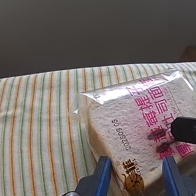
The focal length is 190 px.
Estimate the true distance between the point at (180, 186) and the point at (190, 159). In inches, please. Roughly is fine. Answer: 2 inches
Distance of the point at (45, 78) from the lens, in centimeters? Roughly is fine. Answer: Roughly 21 centimeters.
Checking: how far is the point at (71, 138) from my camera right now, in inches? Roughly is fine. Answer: 6 inches from the camera.
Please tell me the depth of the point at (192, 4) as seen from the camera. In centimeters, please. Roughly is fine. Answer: I'd say 58 centimeters.
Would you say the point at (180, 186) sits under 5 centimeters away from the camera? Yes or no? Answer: no
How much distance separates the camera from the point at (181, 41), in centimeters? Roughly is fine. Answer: That's 72 centimeters.
